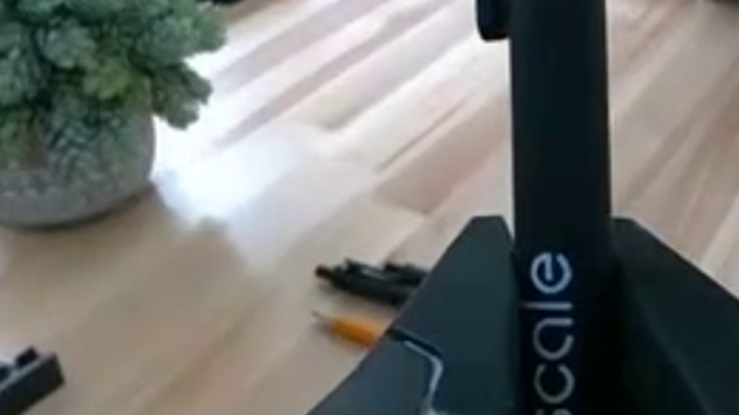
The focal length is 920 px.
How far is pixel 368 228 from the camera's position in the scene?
462 mm

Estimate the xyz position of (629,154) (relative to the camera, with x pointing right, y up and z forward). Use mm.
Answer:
(147, 29, 504)

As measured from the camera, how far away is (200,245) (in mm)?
460

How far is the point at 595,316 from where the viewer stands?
8.7 cm

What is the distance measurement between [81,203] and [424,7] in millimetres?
327

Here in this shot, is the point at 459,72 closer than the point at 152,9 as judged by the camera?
No

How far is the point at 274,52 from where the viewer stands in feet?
2.09

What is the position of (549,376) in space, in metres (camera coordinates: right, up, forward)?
(0.015, -0.014, 0.075)

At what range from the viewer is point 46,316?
1.391 feet

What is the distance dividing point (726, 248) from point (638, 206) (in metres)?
0.05

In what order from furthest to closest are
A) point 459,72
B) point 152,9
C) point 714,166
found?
point 459,72 > point 714,166 > point 152,9

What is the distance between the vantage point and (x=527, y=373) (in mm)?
70

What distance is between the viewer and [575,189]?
0.09 meters

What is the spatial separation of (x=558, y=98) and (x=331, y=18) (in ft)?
1.98

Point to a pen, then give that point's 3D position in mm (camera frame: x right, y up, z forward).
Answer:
[544,18], at (18, 19, 91)

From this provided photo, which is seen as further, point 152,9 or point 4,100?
point 152,9

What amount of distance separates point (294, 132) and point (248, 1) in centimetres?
20.6

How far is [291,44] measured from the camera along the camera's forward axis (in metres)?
0.65
